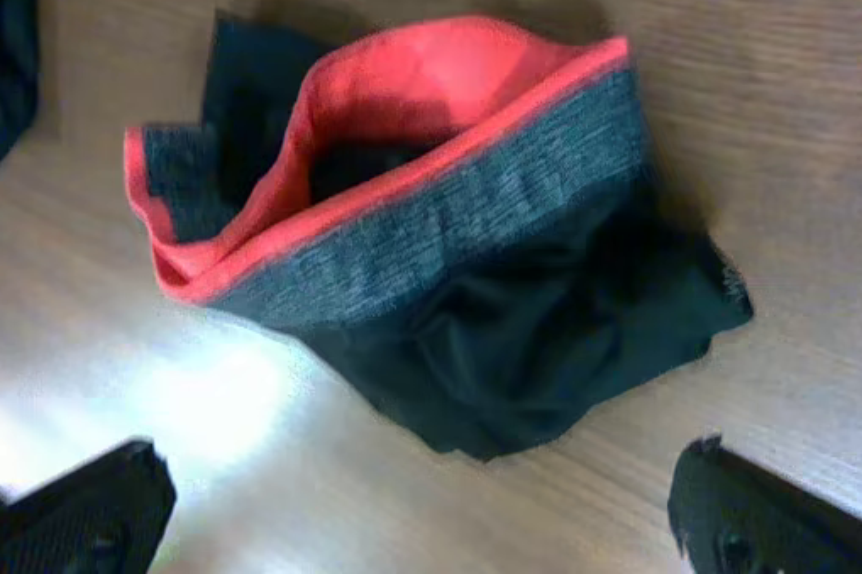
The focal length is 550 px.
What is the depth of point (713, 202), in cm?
22.1
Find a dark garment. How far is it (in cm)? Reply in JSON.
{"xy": [454, 249], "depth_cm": 20.6}
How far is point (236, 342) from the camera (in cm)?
36.8
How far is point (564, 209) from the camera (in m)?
0.205
